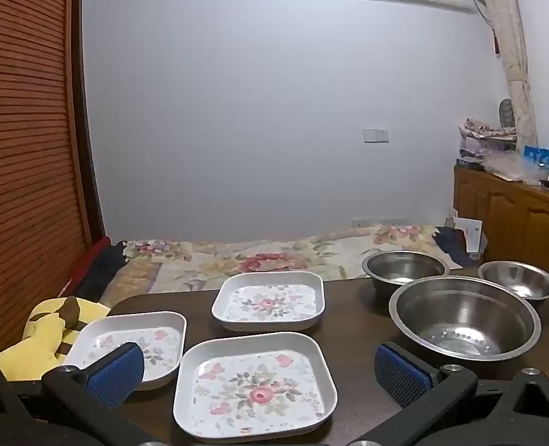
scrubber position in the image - no scrubber visible
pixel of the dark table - [356, 314]
